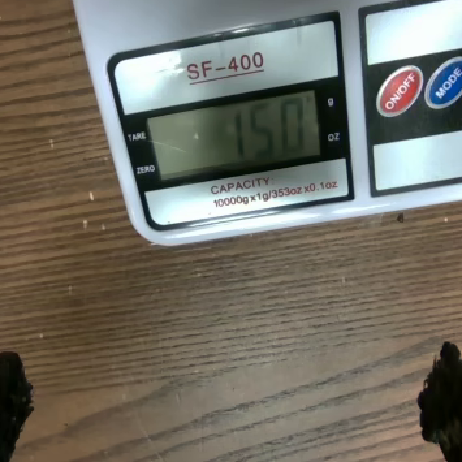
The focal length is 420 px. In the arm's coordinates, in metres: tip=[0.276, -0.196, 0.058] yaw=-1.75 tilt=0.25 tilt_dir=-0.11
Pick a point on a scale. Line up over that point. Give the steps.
Scale: pixel (305, 108)
Where the gripper would land: (237, 280)
Error right in the image ≈ 0.020 m
Error up in the image ≈ 0.062 m
Image right, in the arm's axes = (cos(yaw), sin(yaw)) = (cos(-1.75), sin(-1.75)) = (-0.178, -0.984)
Image up, in the arm's axes = (-sin(yaw), cos(yaw)) = (0.984, -0.178)
Move = error right × image right + error up × image up = 0.020 × (-0.178, -0.984) + 0.062 × (0.984, -0.178) = (0.057, -0.031) m
Target = tip + move = (0.276, -0.196) + (0.057, -0.031) = (0.333, -0.227) m
Distance to move = √(0.057² + (-0.031)²) = 0.065 m
Lined up before the move (within 0.02 m)? 0.065 ≥ 0.02, so no
